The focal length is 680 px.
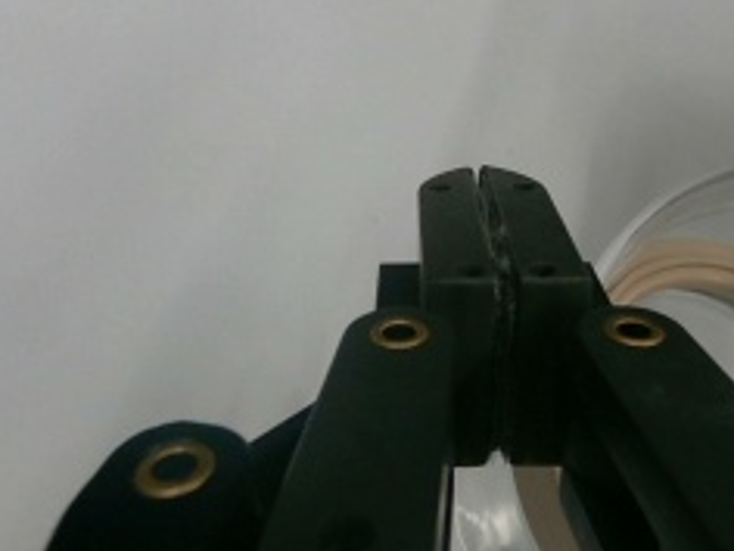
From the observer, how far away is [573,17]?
302 millimetres

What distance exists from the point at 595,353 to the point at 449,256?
0.025 meters

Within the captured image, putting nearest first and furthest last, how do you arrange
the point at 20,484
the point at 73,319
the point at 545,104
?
the point at 20,484
the point at 73,319
the point at 545,104

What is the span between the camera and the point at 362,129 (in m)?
0.249

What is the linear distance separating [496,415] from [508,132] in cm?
19.5

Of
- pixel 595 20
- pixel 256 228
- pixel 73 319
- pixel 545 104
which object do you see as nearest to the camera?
pixel 73 319

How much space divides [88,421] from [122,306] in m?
0.033

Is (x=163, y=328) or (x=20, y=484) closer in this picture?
(x=20, y=484)

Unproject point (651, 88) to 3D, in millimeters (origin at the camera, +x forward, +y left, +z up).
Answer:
(290, -129, 84)

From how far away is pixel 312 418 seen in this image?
0.212ft

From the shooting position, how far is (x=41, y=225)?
0.686ft

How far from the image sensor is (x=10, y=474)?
0.179m

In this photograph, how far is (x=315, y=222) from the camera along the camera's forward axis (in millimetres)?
228

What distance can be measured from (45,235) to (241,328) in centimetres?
6.4

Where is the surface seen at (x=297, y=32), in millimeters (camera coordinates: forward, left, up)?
(264, 27, 95)

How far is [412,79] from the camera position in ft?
0.868

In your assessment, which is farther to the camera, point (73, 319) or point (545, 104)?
point (545, 104)

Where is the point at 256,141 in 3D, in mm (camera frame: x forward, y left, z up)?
(237, 38, 47)

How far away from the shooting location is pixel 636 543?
6.9 centimetres

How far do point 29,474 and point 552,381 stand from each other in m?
0.148

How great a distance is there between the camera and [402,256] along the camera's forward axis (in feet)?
0.747

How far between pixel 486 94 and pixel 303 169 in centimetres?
8.6

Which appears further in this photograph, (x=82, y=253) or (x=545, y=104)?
(x=545, y=104)
